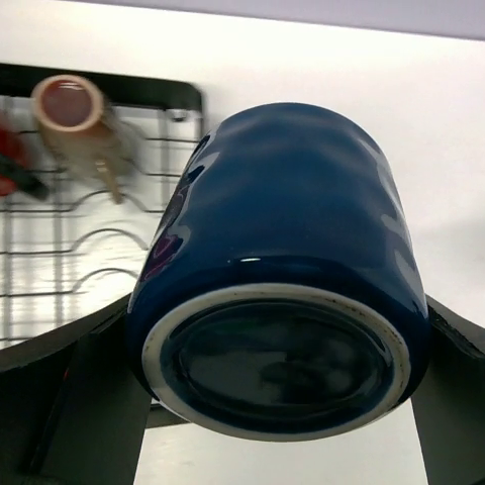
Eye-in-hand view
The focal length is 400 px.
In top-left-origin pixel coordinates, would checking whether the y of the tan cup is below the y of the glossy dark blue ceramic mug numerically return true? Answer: yes
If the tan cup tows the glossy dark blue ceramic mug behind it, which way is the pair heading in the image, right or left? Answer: left
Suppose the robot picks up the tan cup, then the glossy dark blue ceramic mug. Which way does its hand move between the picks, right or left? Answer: right
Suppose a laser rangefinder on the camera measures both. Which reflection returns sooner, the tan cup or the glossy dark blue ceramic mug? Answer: the glossy dark blue ceramic mug
